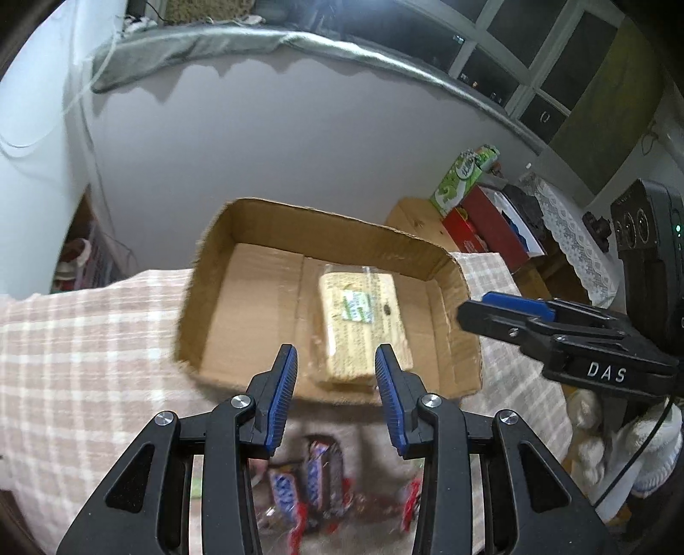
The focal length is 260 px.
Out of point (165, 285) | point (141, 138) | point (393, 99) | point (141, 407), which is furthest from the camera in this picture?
point (393, 99)

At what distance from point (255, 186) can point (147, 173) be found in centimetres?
30.1

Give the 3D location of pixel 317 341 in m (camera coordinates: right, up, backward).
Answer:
(-0.018, -0.053, -0.240)

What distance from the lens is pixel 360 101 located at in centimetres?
52.2

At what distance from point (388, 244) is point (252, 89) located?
1.490 ft

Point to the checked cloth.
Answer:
(86,342)

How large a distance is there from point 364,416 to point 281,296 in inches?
5.63

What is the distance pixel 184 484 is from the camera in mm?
51

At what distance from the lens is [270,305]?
0.25 metres

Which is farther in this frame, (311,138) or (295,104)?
(311,138)

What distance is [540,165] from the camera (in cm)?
84.0

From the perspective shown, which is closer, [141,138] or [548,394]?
[548,394]

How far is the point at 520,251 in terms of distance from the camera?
25.09 inches

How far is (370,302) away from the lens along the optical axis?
0.25 m

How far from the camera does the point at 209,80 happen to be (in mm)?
364

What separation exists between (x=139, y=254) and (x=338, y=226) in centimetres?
76.4

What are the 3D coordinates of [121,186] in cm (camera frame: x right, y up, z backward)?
(-54.9, 24.8, -46.5)

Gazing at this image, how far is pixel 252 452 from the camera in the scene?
65 mm
